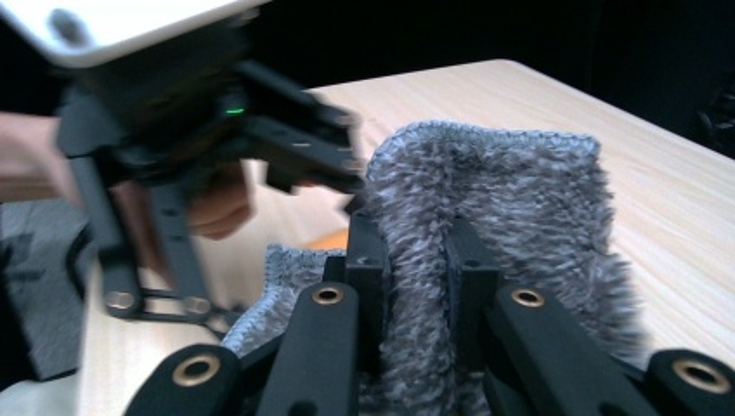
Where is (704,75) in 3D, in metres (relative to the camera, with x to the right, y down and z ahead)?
(1.095, -0.429, 1.215)

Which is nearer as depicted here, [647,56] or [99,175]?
[99,175]

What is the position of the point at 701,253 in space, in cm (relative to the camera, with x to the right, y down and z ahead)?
(26.0, 3.6, 29.1)

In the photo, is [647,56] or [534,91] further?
[647,56]

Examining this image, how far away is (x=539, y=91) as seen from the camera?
539 millimetres

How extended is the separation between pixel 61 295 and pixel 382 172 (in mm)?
1361

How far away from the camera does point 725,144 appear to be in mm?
1422

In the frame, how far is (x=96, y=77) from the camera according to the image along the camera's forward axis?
0.112m

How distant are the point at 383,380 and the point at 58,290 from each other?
4.545 ft

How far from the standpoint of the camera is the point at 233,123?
154 mm

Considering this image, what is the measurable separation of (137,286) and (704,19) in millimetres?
1616

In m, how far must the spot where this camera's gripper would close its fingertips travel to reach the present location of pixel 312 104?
0.081

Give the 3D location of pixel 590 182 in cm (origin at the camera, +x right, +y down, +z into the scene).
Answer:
(5.3, -0.6, 8.9)

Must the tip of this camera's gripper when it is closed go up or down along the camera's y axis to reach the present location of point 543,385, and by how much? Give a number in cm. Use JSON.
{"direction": "down", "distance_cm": 1.7}

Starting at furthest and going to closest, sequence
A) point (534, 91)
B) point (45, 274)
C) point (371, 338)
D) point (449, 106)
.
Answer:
1. point (45, 274)
2. point (534, 91)
3. point (449, 106)
4. point (371, 338)

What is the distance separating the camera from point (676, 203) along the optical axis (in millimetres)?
341

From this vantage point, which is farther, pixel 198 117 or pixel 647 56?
pixel 647 56

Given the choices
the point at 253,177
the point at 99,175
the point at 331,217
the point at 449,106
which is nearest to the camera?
the point at 99,175

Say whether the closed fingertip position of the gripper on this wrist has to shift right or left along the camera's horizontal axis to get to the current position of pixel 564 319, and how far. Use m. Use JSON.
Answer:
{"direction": "right", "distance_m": 0.024}

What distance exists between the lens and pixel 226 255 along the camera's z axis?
0.279m

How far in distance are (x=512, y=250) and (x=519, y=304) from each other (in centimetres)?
2.9

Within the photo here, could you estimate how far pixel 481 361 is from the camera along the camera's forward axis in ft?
0.245

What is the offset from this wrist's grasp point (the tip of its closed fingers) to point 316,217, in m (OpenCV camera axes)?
(-0.051, 0.002, 0.203)

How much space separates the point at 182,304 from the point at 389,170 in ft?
0.279

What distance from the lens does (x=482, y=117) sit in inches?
18.41

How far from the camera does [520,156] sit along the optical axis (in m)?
0.089

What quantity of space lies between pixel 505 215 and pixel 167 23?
111 millimetres
